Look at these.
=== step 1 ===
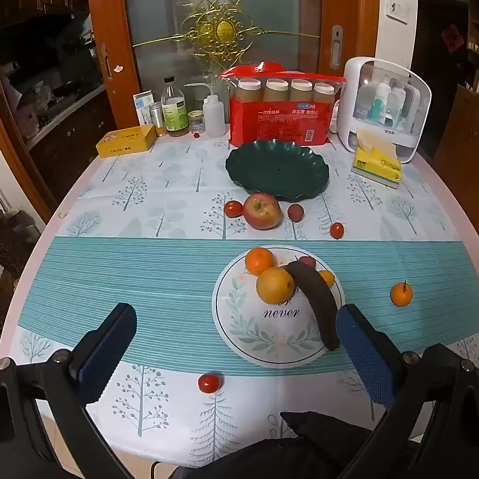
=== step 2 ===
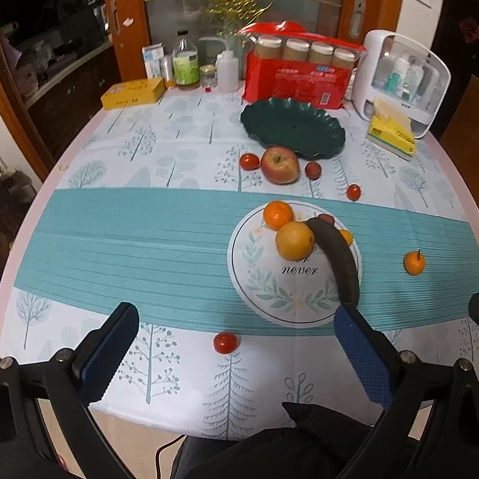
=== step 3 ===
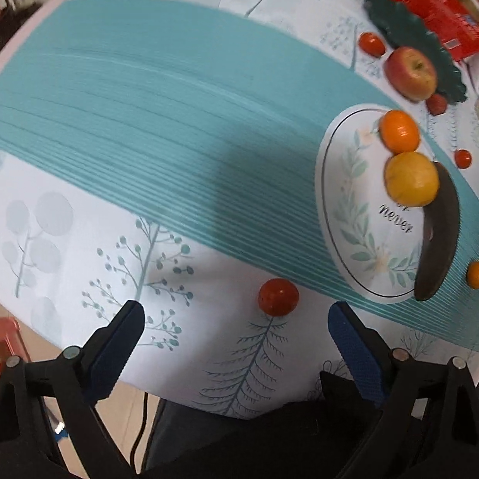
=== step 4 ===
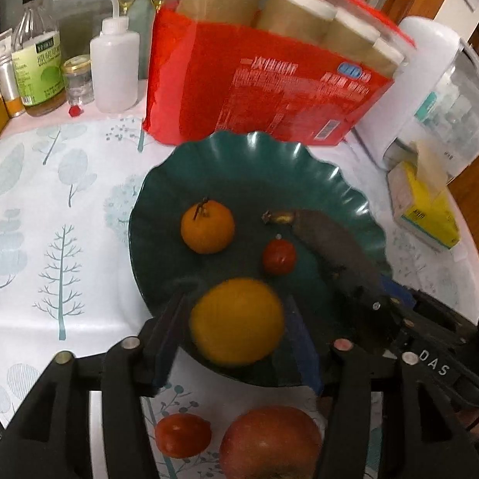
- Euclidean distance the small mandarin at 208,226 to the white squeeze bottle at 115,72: 9.0 inches.
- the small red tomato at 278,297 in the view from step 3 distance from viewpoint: 6.2 inches.
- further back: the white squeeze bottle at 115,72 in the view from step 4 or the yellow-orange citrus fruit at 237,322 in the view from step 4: The white squeeze bottle.
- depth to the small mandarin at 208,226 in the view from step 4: 6.6 inches.
